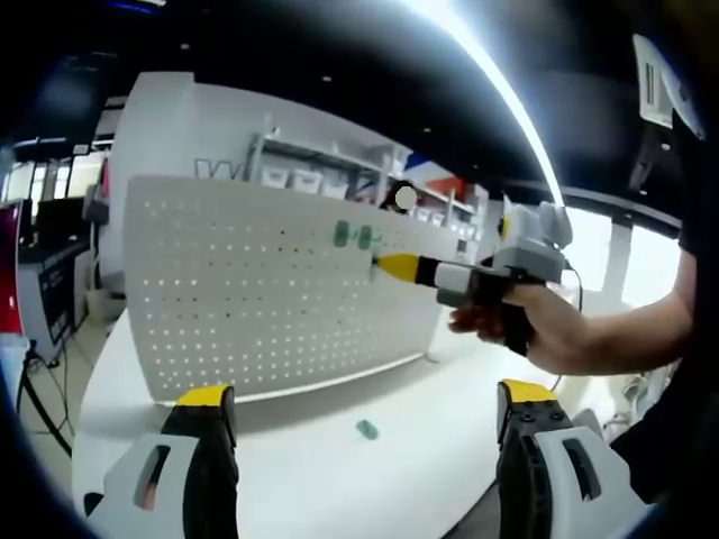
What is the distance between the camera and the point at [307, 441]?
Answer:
30.9 cm
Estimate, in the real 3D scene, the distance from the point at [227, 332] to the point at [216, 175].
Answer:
257.2 cm
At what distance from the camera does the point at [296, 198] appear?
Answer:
33.1 cm
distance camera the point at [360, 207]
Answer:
40.3 cm
